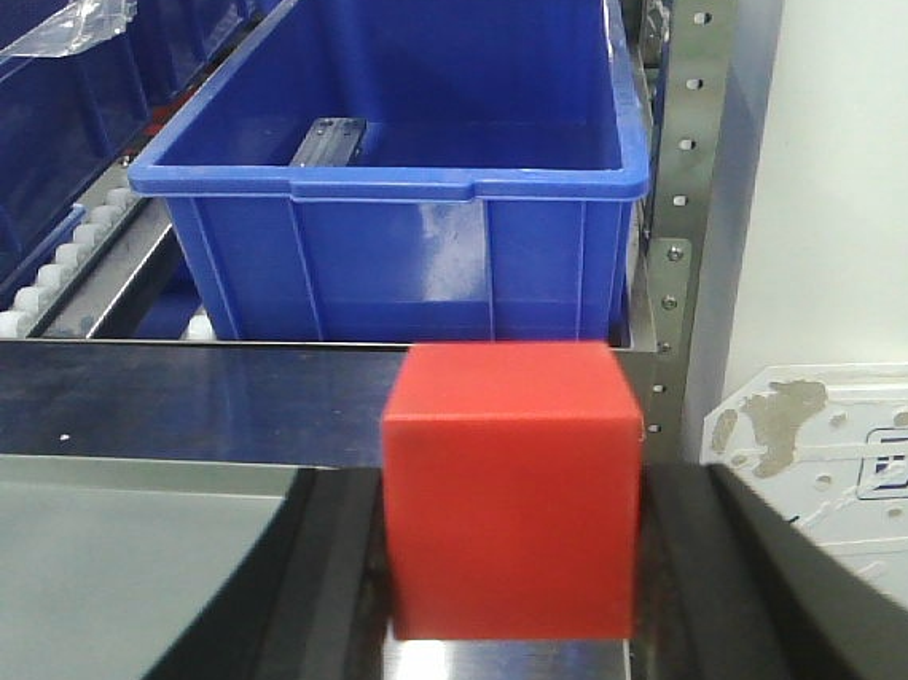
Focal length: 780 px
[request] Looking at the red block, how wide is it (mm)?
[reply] 34
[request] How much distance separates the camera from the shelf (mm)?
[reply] 554
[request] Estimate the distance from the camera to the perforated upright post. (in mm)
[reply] 675
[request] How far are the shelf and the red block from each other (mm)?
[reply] 502
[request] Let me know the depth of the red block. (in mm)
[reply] 106
